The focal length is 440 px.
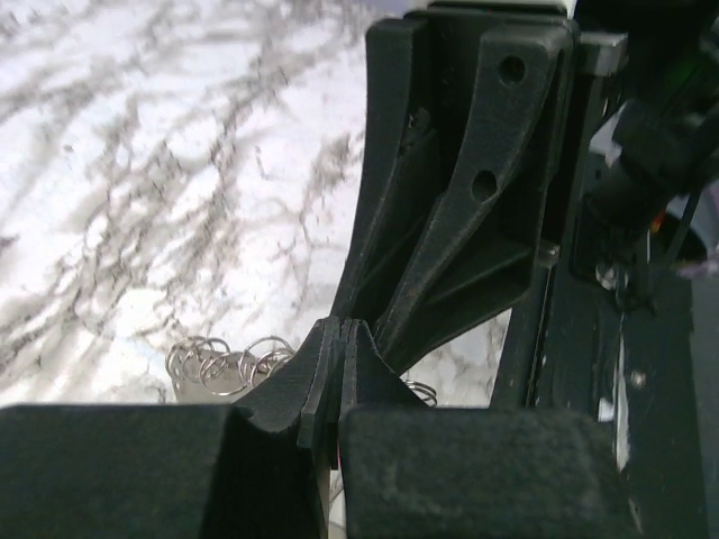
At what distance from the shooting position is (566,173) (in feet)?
0.51

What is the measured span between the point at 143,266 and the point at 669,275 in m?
0.47

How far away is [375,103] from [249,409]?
4.66 inches

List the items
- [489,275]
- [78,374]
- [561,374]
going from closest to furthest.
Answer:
[489,275] < [78,374] < [561,374]

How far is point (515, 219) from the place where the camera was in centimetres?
16.0

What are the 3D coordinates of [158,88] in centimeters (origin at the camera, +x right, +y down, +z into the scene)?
(-21.7, -19.9, 46.4)

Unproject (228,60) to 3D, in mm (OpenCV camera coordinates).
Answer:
(-159, -253, 515)

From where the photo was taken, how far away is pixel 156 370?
292mm

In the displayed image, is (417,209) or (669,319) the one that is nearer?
(417,209)

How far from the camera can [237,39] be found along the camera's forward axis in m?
0.54

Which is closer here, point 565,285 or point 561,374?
point 561,374

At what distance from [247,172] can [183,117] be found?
0.338 feet

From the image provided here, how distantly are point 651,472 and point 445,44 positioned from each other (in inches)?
12.36

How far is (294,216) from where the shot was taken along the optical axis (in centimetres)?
38.8

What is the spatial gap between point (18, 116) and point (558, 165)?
482mm

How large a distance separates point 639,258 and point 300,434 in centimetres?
44.7

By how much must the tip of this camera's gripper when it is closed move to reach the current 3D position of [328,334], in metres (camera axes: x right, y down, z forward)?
(-0.003, -0.002, -0.021)

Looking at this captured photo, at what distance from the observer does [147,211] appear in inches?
14.44

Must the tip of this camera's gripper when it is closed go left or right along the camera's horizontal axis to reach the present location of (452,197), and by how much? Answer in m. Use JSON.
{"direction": "right", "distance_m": 0.035}

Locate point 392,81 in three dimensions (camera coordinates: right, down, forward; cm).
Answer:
(1.0, -6.6, 14.8)

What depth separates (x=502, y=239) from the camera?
0.17 meters

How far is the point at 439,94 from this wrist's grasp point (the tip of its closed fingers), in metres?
0.09

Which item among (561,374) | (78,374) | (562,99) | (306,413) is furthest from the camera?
(561,374)

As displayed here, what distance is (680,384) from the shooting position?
345mm

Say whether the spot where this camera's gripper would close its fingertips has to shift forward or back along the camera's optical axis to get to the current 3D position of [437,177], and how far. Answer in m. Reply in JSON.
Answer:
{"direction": "forward", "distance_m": 0.030}

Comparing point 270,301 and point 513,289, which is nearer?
point 513,289

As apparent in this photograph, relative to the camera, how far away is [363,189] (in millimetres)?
163
